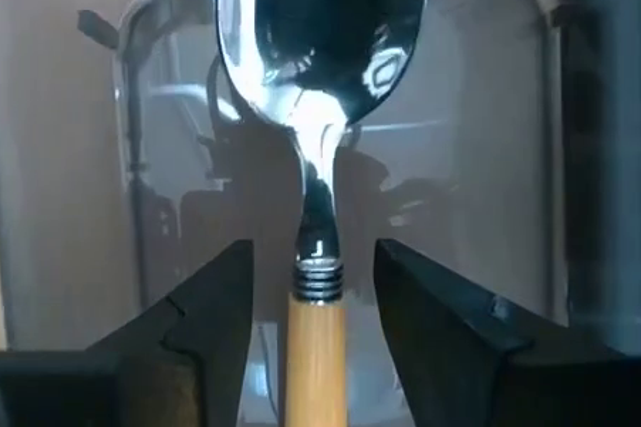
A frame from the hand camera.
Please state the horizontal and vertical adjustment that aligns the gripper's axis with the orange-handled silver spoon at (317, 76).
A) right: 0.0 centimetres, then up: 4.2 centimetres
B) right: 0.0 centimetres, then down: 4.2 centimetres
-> A
